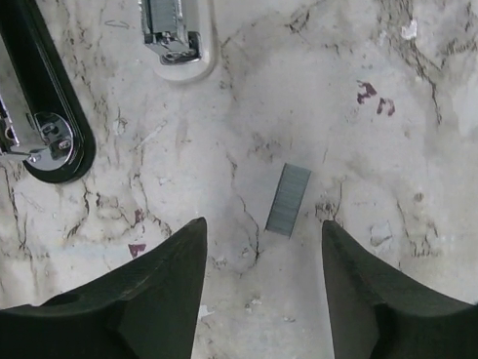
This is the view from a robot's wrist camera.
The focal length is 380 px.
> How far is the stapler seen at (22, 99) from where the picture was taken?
0.170 m
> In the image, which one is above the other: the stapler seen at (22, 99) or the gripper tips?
the stapler seen at (22, 99)
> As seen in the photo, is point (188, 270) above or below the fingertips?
below
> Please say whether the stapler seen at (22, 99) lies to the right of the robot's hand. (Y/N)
N
